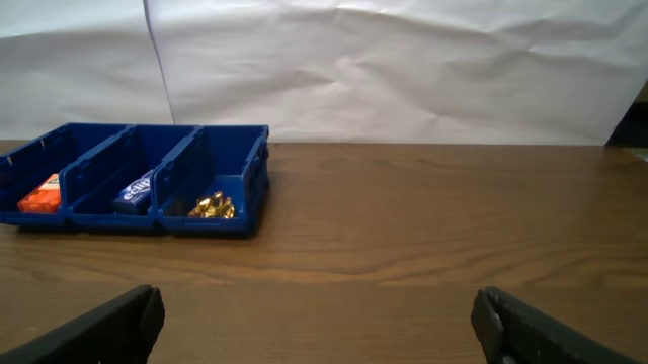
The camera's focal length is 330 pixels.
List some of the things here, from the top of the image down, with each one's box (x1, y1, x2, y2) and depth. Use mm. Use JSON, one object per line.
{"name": "blue plastic bin", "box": [0, 123, 127, 225], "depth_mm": 396}
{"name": "blue plastic bin", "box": [153, 125, 269, 234], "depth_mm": 497}
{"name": "blue plastic bin", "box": [61, 125, 196, 229], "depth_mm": 385}
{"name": "blue snack package", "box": [112, 170, 153, 214], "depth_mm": 376}
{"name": "orange snack package", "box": [18, 174, 61, 213], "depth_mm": 378}
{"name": "gold wrapped candy", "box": [187, 191, 236, 218], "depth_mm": 415}

